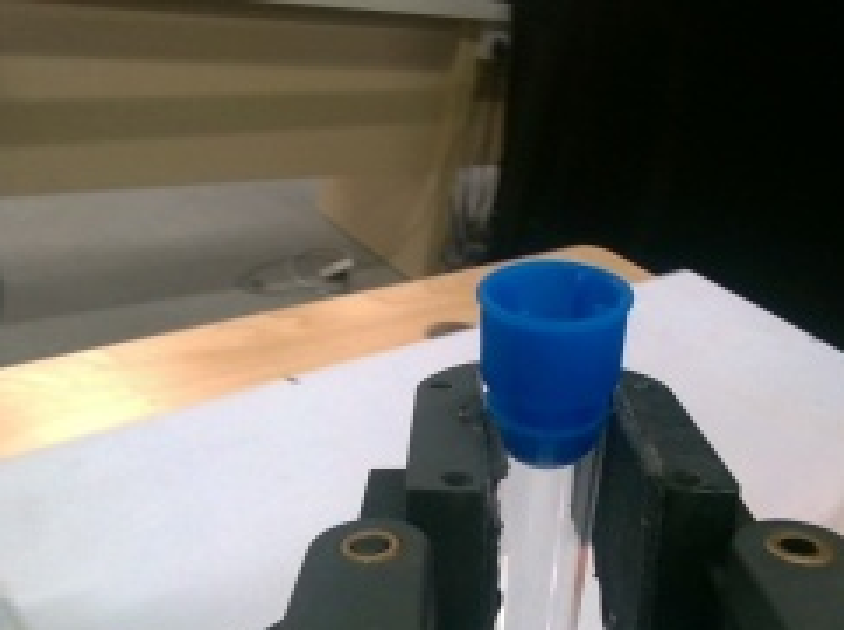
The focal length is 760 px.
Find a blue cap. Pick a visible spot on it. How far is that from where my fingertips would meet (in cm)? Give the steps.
Where the fingertips would meet: at (526, 433), depth ≈ 11.2 cm
Blue cap: at (544, 386), depth ≈ 9.0 cm
Forward = object depth − fingertip depth = 9.0 − 11.2 = -2.2 cm
Right of the fingertips ≈ 0.0 cm
Down from the fingertips ≈ -0.6 cm
Total distance = √(forward² + right² + down²) = √((-2.2)² + 0.0² + (-0.6)²) = 2.3 cm
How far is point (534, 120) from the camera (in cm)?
145.5
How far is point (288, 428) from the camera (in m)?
0.389
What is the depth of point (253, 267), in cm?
199.8
